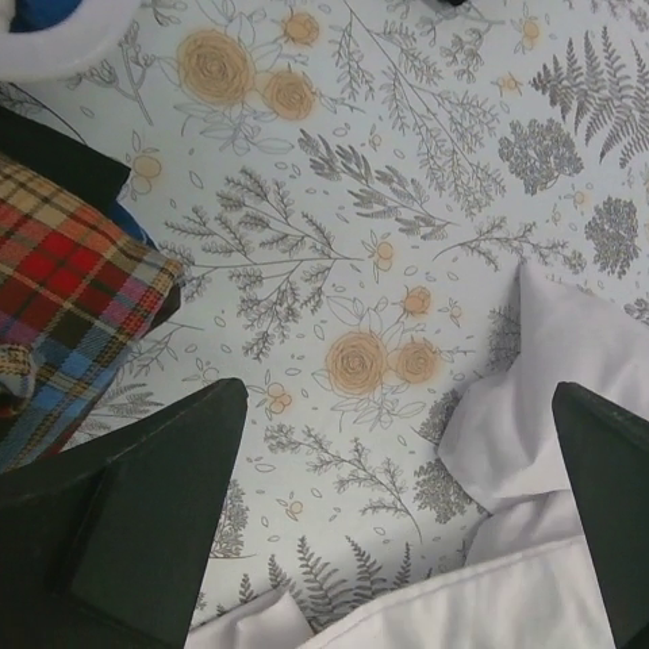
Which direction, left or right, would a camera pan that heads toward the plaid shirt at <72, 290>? left
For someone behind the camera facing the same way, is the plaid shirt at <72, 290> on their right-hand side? no
